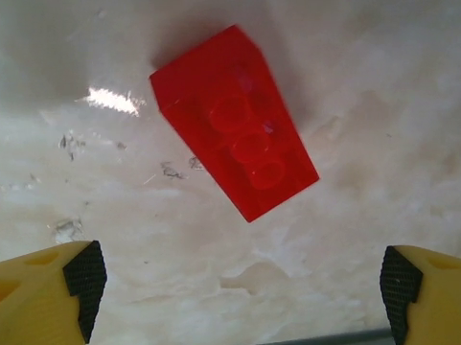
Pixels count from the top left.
Operator: What is the lateral distance, with direction, from the gripper tips to the red lego @ (234,124)?
Robot: My estimate is 0.3 centimetres left.
Operator: I'd like the distance from the camera to the red lego @ (234,124).
Robot: About 11.3 centimetres.
Operator: Vertical misalignment, gripper frame, to the red lego @ (234,124): how much and which way?
Robot: 2.2 centimetres up.
